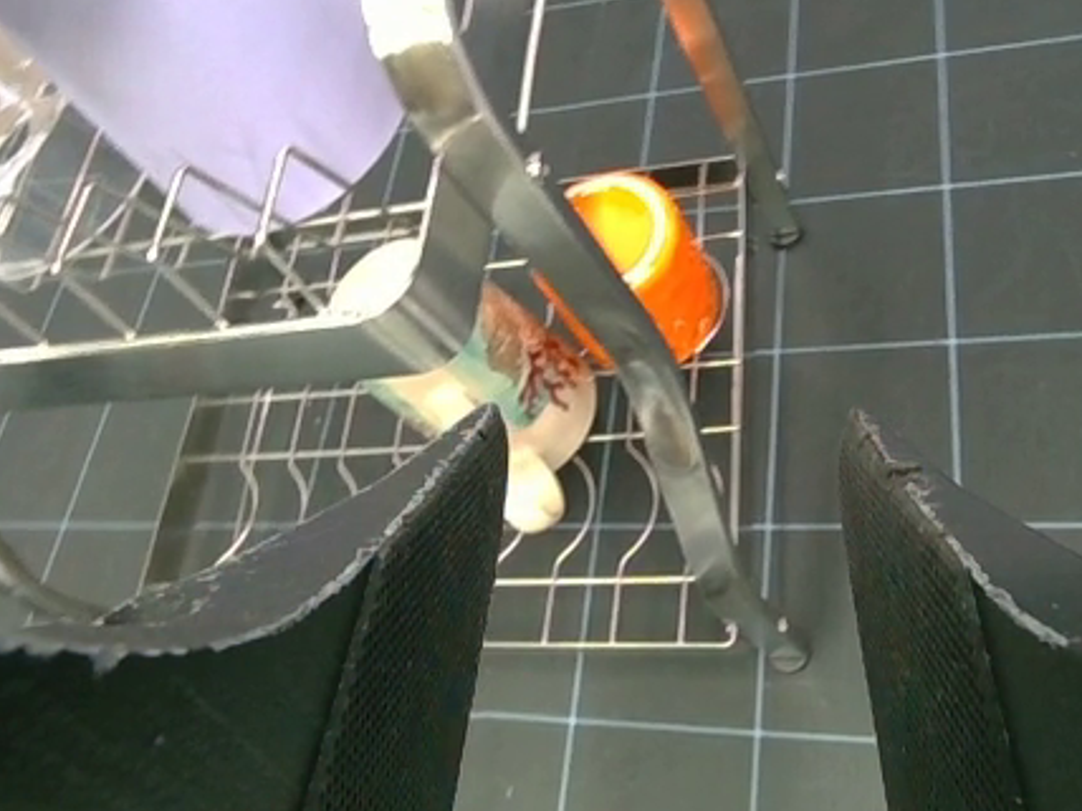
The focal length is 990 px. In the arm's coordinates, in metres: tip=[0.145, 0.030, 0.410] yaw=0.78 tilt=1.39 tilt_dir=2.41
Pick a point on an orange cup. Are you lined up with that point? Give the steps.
Orange cup: pixel (638, 221)
Spot straight below the gripper: (937, 724)
Gap right in the image ≈ -0.114 m
Gap up in the image ≈ 0.236 m
Image right, in the arm's axes = (cos(yaw), sin(yaw)) = (cos(0.78), sin(0.78)) = (0.711, 0.703)
Image up, in the arm's axes = (-sin(yaw), cos(yaw)) = (-0.703, 0.711)
Move = gap right · image right + gap up · image up = -0.114 · (0.711, 0.703) + 0.236 · (-0.703, 0.711) = (-0.247, 0.088) m
Target = tip + move = (0.145, 0.030) + (-0.247, 0.088) = (-0.102, 0.118) m
Distance to move = √((-0.247)² + 0.088²) = 0.262 m
Lined up (within 0.02 m)? 0.262 ≥ 0.02, so no
